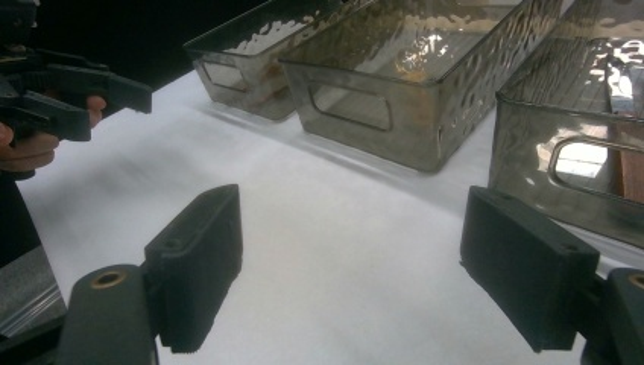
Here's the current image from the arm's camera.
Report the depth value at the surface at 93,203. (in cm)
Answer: 33.2 cm.
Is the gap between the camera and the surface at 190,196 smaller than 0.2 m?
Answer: No.
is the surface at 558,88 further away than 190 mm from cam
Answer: Yes.
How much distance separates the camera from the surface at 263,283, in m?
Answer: 0.216 m.
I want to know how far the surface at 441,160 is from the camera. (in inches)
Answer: 9.7 in.
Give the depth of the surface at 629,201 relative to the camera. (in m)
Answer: 0.161 m.
